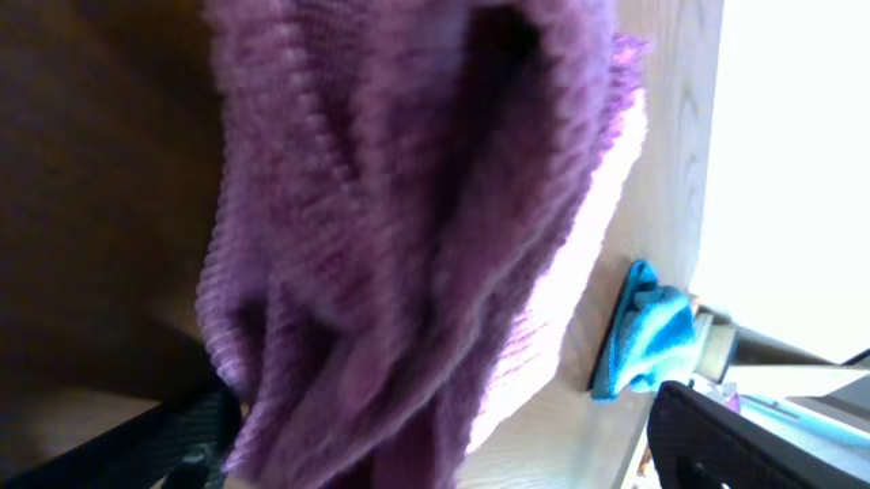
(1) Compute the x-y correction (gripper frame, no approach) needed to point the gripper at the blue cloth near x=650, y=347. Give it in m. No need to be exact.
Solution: right by 0.18, down by 0.17
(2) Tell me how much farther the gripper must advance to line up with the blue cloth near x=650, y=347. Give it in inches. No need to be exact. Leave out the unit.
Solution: 9
